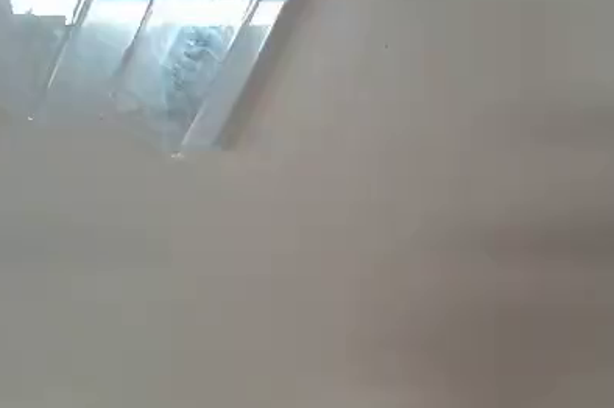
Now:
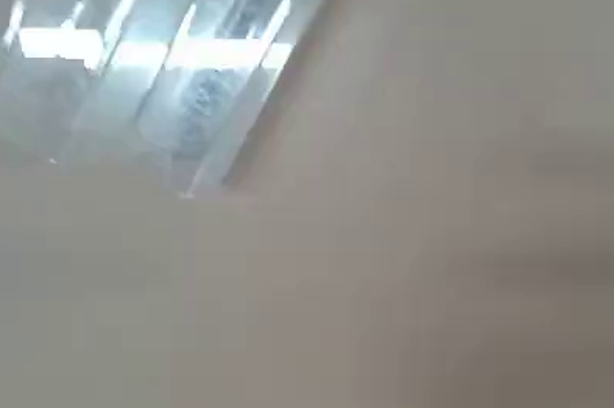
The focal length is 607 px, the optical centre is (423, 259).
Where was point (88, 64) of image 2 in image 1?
[66, 19]
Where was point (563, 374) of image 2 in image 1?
[571, 343]
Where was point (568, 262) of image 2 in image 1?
[578, 227]
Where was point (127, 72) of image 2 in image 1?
[105, 25]
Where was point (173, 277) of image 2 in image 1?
[164, 244]
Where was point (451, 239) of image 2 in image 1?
[456, 203]
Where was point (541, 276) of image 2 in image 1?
[550, 242]
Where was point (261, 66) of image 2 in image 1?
[252, 16]
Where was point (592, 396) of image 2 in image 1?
[601, 366]
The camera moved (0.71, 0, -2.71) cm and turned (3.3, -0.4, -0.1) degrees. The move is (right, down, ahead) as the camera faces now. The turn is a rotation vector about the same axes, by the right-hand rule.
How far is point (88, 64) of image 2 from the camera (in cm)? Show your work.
In image 1: (66, 19)
Lens distortion: small
Corrected for the turn = (66, 19) rotated by (-3.3, 0.4, 0.1) degrees = (79, 59)
Shift in x = 79 − 88 = -9 px, too small to triangulate
Depth ≈ 52.2 cm
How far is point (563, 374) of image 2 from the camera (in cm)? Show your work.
In image 1: (571, 343)
Lens distortion: small
Corrected for the turn = (571, 343) rotated by (-3.3, 0.4, 0.1) degrees = (577, 379)
Shift in x = 577 − 563 = 14 px
Pixels from centre = 577 − 423 = 154 px
Depth = (focal length × move right − pixels from centre × move ahead) ÷ shift = (607 × 0.71 − 154 × (-2.71)) ÷ 14 = (430.97 − (-417.34)) ÷ 14 = 848.31 ÷ 14 = 60.6 cm
